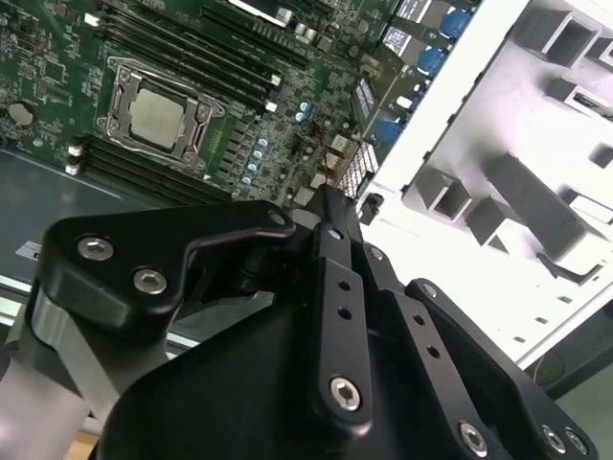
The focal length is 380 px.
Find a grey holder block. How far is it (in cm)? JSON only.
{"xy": [554, 34], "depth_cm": 26.8}
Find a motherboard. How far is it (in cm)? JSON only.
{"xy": [173, 103], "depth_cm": 32.1}
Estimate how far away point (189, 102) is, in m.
0.323
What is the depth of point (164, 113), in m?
0.326
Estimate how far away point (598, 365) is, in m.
1.652
